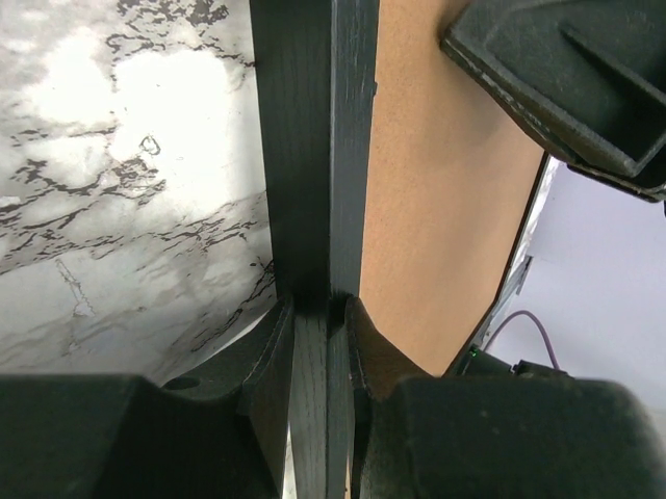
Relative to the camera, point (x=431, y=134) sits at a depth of 7.1 inches.
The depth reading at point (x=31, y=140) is 2.8 inches.
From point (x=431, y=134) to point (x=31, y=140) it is 5.9 inches.
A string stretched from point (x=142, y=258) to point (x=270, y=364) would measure 1.7 inches.
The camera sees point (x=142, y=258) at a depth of 3.9 inches.
